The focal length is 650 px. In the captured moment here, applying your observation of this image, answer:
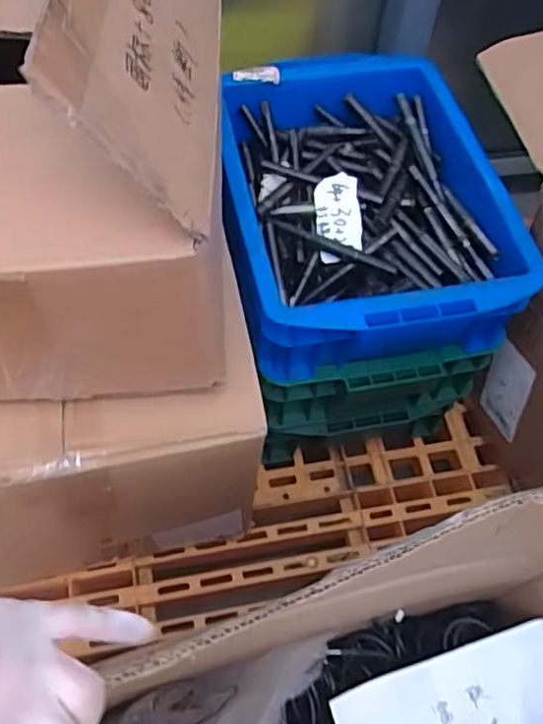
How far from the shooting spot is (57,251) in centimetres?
40.3

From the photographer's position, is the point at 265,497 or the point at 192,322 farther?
the point at 265,497

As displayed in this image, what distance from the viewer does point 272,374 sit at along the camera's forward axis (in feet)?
2.17

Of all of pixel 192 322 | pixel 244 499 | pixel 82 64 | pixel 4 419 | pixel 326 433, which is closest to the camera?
pixel 82 64

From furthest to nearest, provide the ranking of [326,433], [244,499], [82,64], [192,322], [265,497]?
1. [265,497]
2. [326,433]
3. [244,499]
4. [192,322]
5. [82,64]

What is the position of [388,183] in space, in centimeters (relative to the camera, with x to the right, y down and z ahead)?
(12.7, -19.5, 70.8)

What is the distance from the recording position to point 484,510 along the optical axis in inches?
14.08

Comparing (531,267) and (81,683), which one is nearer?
(81,683)

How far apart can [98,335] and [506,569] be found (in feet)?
1.22

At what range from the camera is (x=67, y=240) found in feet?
1.33

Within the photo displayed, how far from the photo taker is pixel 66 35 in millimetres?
327

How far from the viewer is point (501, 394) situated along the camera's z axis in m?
0.84

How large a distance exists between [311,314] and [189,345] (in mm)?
134

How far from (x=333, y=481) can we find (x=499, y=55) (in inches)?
22.09

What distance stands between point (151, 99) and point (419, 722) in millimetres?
554

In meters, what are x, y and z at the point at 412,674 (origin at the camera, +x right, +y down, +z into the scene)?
(0.128, 0.283, 0.592)

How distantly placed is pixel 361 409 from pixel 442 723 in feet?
1.07

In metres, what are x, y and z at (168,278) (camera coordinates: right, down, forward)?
(-0.066, -0.054, 0.415)

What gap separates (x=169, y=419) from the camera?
0.54m

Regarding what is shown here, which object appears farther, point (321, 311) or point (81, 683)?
point (321, 311)

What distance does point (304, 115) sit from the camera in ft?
2.62

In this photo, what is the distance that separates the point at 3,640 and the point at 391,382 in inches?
18.34

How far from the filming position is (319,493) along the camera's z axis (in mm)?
856
